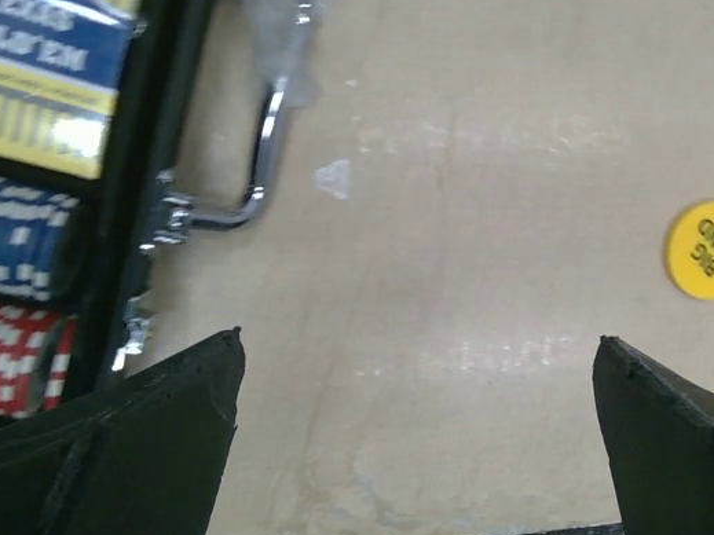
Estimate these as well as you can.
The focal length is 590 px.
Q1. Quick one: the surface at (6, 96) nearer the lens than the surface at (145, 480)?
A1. No

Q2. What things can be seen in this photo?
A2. A black case or tray with a blue and yellow card box and red and blue striped poker chips, a shiny metal handle, a round yellow piece, and two dark gripper fingers are in view.

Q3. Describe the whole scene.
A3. A camera looks down at a worn, beige surface with scuffs and pale marks, with two dark gripper fingers reaching in from the lower corners. On the left is part of a black holder with a shiny metal handle, containing a blue and yellow card box and striped chips in blue and red. A round yellow piece with dark markings sits by itself at the right edge.

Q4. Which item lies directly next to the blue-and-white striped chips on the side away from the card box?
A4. The red-and-white striped chips lie next to them.

